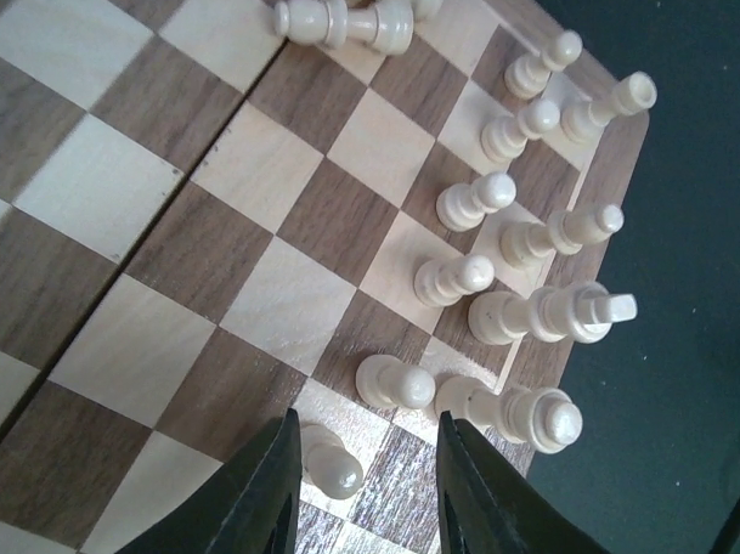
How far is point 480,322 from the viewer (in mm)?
157

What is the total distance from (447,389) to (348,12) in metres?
0.12

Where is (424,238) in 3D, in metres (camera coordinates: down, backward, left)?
(-0.013, -0.159, -0.018)

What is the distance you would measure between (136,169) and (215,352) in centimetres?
5.4

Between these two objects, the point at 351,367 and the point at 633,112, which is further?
the point at 633,112

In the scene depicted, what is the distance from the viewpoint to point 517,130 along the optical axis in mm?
165

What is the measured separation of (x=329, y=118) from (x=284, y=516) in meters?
0.12

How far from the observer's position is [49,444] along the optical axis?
111 mm

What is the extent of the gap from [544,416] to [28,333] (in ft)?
0.41

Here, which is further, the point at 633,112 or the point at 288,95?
the point at 633,112

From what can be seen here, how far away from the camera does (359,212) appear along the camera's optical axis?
0.496 feet

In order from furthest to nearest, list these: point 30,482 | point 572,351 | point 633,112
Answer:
1. point 572,351
2. point 633,112
3. point 30,482

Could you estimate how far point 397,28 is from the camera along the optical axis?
149 mm

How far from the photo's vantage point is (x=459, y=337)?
0.16 m

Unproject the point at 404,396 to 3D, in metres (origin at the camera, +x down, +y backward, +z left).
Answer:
(0.030, -0.121, -0.009)

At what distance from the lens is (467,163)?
0.559ft

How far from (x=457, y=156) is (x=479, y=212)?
0.087 ft

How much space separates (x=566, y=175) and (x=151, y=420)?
0.17 metres

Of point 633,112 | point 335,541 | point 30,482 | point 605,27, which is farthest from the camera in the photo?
point 605,27

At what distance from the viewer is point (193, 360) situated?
0.13 m

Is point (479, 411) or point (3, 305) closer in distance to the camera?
point (3, 305)

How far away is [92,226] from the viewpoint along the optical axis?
0.397ft

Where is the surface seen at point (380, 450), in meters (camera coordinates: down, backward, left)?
(0.052, -0.144, -0.003)
